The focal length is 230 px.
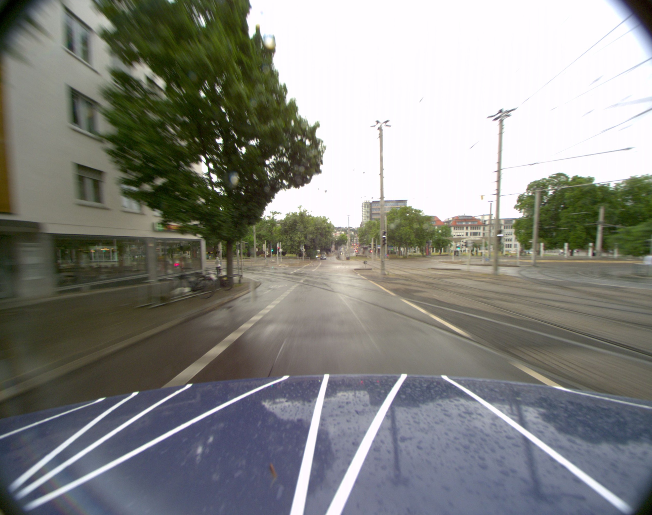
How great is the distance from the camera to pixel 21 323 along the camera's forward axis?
227 inches

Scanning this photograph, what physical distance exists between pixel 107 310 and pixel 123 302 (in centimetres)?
167

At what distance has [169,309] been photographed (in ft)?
23.2

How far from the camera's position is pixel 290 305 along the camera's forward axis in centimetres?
808

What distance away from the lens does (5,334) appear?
493cm

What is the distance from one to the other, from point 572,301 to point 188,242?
21.4 meters

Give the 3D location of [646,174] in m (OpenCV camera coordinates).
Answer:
(80.44, -21.53, 57.71)

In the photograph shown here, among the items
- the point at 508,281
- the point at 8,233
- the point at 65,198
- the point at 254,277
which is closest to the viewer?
the point at 8,233

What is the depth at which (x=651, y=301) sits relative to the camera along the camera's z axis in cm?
710

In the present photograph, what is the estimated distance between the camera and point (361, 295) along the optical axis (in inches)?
355

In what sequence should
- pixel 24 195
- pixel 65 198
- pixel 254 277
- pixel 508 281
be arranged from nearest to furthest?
pixel 24 195, pixel 65 198, pixel 508 281, pixel 254 277

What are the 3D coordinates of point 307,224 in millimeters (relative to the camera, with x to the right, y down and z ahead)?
(-5561, -9795, 64136)

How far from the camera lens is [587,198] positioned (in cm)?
5592

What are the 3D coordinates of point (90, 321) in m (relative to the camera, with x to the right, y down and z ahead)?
(-6.11, 1.58, 5.90)

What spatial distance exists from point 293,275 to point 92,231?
42.9ft

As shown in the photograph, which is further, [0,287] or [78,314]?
[0,287]

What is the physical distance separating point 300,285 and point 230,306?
554 cm

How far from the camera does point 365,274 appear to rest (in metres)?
18.7

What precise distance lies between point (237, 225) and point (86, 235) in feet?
20.5

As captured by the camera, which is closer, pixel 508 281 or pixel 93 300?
pixel 93 300

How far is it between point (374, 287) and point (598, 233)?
74372 millimetres

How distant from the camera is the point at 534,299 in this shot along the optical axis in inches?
303

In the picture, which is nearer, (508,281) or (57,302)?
(57,302)
